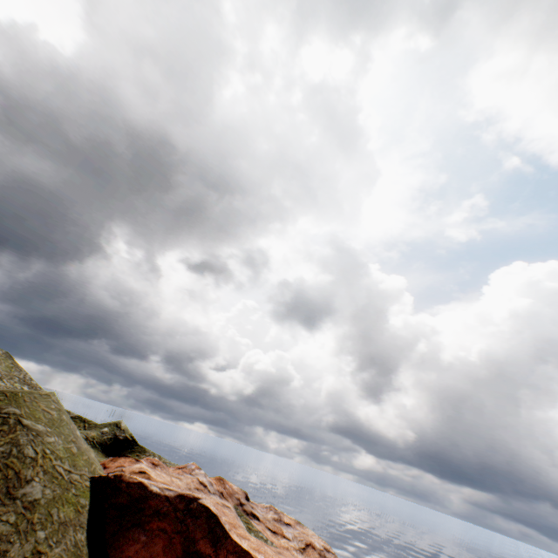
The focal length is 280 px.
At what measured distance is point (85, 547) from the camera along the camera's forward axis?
19469 mm

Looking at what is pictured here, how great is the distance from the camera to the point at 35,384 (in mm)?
49562

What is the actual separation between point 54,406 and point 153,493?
12.5 meters

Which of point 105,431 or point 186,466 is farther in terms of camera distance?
point 105,431

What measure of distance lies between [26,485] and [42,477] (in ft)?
3.76

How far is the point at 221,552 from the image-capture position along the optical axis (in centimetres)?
2209

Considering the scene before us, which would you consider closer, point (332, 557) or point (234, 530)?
point (234, 530)

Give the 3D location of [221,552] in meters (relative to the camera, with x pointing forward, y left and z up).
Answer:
(22.08, 4.59, -21.63)

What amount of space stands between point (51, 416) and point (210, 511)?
54.4 ft

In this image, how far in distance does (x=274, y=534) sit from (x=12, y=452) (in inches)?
1337

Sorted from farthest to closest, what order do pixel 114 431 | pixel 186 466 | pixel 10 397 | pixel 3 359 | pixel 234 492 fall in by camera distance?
1. pixel 3 359
2. pixel 114 431
3. pixel 234 492
4. pixel 186 466
5. pixel 10 397

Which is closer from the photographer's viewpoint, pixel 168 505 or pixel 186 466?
pixel 168 505

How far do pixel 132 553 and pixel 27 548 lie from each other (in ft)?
24.2

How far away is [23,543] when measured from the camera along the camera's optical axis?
16.6 metres

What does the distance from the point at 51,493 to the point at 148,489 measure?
7187mm

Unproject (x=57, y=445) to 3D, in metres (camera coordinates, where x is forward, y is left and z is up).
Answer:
(23.17, 18.36, -13.79)

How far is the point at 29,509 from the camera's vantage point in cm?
1803

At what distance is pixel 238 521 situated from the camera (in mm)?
32094

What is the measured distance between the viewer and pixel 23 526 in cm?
1712

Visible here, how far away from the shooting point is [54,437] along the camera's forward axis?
23.4 metres

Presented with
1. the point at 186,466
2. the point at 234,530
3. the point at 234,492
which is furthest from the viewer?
the point at 234,492

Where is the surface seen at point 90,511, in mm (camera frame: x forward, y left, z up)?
(21625, 14631, -18010)

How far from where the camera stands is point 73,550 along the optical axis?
18578mm
